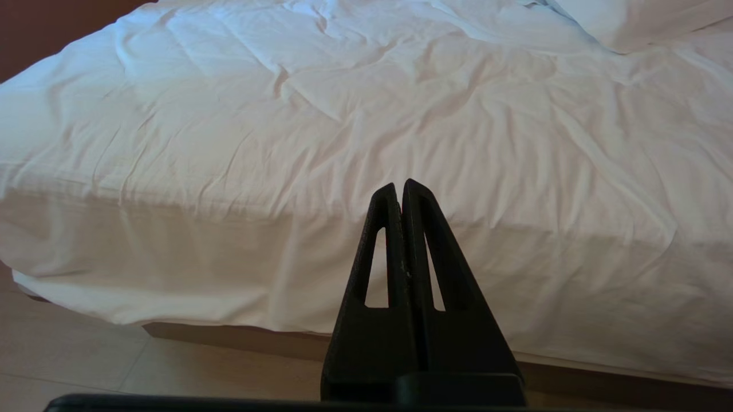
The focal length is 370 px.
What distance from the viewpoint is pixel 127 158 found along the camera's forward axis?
0.49 metres

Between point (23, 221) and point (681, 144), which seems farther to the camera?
point (23, 221)

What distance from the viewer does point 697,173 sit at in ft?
1.35

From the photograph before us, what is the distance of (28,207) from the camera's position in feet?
1.75

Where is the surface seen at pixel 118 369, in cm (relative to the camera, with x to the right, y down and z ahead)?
(-57.2, 36.9, 85.7)

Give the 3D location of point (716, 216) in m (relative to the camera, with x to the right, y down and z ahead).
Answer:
(0.360, 0.007, 0.381)

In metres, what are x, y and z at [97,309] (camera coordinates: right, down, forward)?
(-0.449, 0.166, 0.620)

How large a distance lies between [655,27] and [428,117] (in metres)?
0.49

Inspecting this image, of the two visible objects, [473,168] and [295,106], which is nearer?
[473,168]

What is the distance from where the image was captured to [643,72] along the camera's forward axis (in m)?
0.58

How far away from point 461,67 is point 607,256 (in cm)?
37.7

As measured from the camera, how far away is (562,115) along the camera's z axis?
49.7 cm

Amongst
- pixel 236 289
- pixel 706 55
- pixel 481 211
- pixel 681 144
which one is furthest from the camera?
pixel 706 55

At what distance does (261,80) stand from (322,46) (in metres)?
0.17

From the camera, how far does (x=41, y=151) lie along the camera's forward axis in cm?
51.1

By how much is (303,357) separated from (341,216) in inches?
21.27

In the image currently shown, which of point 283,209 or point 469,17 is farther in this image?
point 469,17

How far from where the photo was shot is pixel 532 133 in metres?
0.47

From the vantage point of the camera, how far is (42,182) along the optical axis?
0.50 m

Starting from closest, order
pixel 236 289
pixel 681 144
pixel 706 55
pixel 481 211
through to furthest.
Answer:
pixel 481 211 → pixel 681 144 → pixel 236 289 → pixel 706 55

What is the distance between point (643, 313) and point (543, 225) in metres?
0.17

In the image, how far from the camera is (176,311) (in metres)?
0.59

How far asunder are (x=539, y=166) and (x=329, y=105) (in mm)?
294
